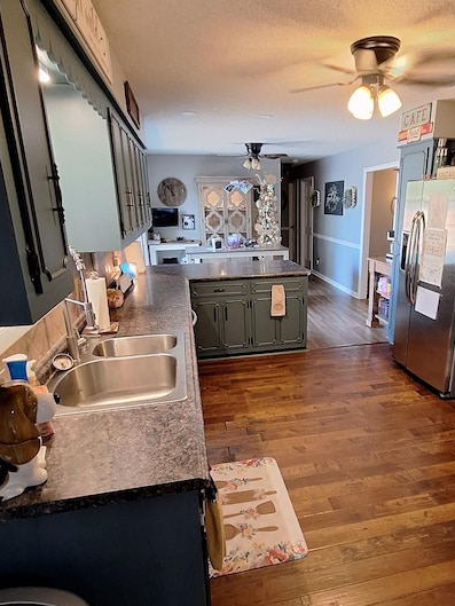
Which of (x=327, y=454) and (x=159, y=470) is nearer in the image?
(x=159, y=470)

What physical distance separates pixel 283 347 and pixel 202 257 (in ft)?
11.2

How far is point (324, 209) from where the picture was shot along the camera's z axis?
778cm

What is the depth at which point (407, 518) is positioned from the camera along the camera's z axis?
1.96 m

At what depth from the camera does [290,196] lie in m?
9.70

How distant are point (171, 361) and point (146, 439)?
76 centimetres

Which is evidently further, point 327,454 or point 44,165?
point 327,454

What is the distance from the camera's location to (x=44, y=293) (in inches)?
40.1

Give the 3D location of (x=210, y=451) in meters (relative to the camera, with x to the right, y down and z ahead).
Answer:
(-0.10, 1.03, 2.68)

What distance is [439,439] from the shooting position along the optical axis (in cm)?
261

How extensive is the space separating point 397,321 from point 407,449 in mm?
1586

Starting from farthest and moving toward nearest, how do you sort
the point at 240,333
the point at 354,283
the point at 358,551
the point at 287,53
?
the point at 354,283 → the point at 240,333 → the point at 287,53 → the point at 358,551

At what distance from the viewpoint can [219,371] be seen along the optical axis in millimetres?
3982

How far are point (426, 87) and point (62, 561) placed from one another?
371cm

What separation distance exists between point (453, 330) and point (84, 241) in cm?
277

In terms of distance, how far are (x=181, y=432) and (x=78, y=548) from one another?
414 mm

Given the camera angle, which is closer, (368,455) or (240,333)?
(368,455)

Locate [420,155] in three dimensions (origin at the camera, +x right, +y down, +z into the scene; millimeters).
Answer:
(1838, -1391, 3615)

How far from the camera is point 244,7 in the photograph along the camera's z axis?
6.19 ft

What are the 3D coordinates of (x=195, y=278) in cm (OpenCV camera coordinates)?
(-30, -23, 413)

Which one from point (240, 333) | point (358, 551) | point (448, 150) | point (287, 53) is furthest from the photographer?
point (240, 333)

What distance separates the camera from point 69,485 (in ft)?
3.61

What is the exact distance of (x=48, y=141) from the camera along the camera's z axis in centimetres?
118
